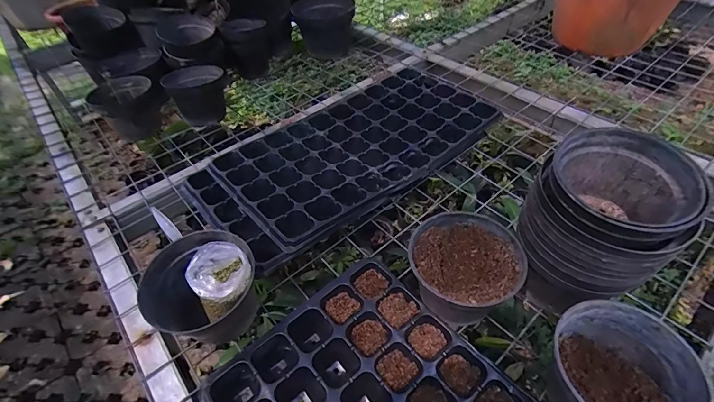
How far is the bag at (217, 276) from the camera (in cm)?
40.8
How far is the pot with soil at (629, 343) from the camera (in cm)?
36.7
